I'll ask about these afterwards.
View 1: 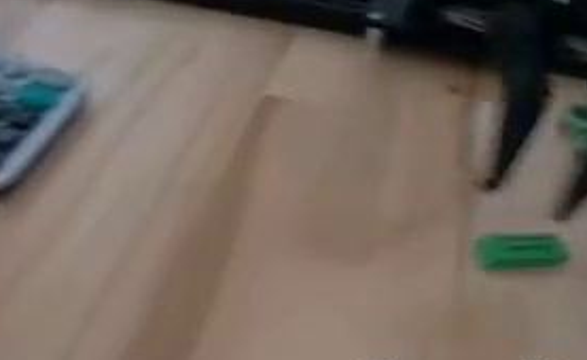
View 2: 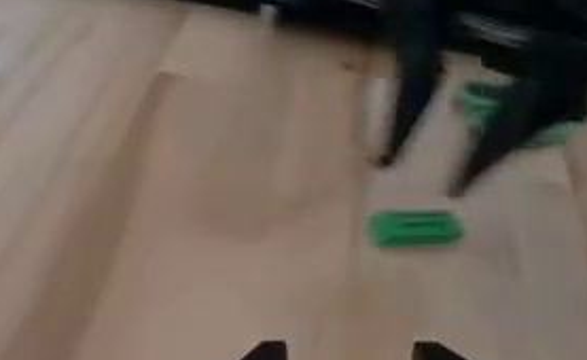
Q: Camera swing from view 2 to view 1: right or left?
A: left
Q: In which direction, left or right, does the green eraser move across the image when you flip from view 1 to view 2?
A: left
